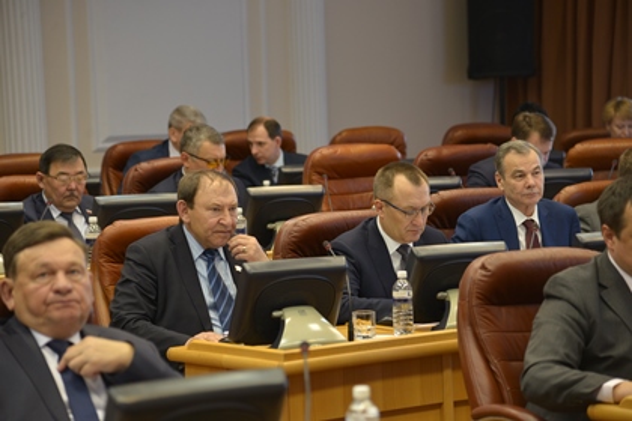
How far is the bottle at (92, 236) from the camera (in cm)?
836.1
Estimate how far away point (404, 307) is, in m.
6.828
